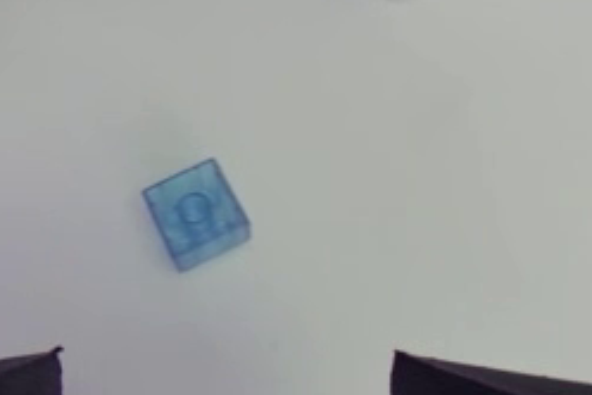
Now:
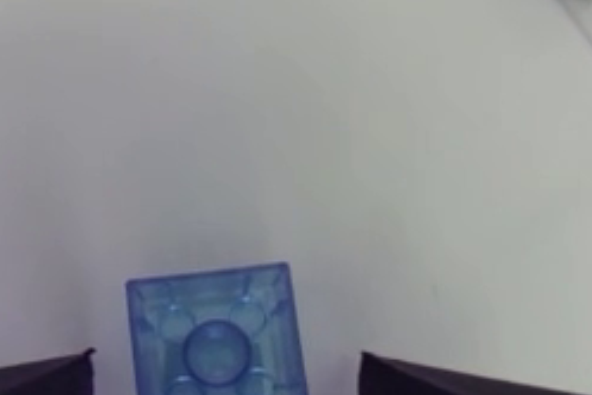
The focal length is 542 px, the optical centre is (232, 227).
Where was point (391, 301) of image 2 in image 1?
[286, 172]
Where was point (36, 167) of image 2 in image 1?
[74, 173]
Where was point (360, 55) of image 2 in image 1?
[229, 56]
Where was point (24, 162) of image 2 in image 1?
[67, 173]
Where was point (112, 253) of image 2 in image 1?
[131, 199]
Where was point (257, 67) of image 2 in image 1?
[175, 83]
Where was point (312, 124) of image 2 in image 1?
[214, 101]
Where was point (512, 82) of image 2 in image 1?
[324, 36]
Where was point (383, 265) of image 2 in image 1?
[275, 156]
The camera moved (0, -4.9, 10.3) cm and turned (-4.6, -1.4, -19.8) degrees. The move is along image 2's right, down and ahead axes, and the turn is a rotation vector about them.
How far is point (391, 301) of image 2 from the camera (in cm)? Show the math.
In image 1: (286, 172)
Lens distortion: small
Corrected for the turn = (286, 172) rotated by (4.6, 1.4, 19.8) degrees = (323, 152)
Disparity in y = 152 - 301 = -149 px
Pixels from centre = 152 - 227 = -75 px
Depth = (focal length × move down - pixels from centre × move ahead) / disparity = (542 × (-4.9) - (-75) × 10.3) / (-149) = (-2655.8 - (-772.5)) / (-149) = -1883.3 / (-149) = 12.6 cm
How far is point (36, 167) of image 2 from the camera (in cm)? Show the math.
In image 1: (74, 173)
Lens distortion: too large to triangulate
Depth ≈ 13.2 cm
